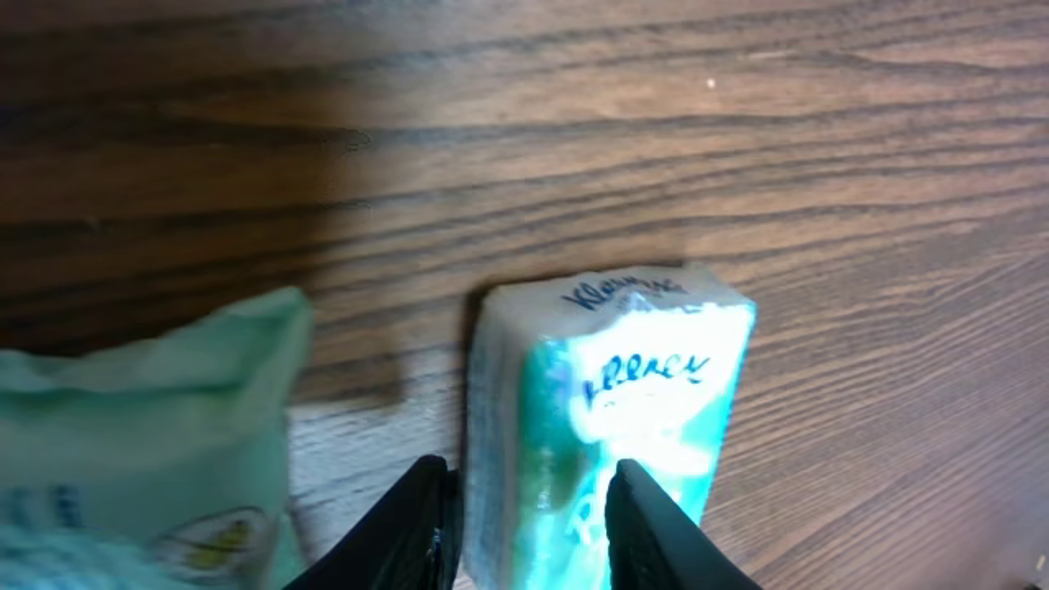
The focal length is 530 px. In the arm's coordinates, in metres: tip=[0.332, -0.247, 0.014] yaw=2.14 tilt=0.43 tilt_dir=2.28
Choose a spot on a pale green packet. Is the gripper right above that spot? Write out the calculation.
Pale green packet: at (143, 425)
Going straight down, the gripper lands at: (520, 484)
Gap right in the image ≈ -0.048 m
Gap up in the image ≈ 0.035 m
Image right, in the arm's axes = (cos(yaw), sin(yaw)) = (cos(2.14), sin(2.14)) = (-0.539, 0.842)
Image up, in the arm's axes = (-sin(yaw), cos(yaw)) = (-0.842, -0.539)
Move = gap right × image right + gap up × image up = -0.048 × (-0.539, 0.842) + 0.035 × (-0.842, -0.539) = (-0.004, -0.059) m
Goal = tip + move = (0.332, -0.247) + (-0.004, -0.059) = (0.328, -0.306) m
Length of the move = √((-0.004)² + (-0.059)²) = 0.059 m
Lined up (within 0.02 m)? 0.059 ≥ 0.02, so no
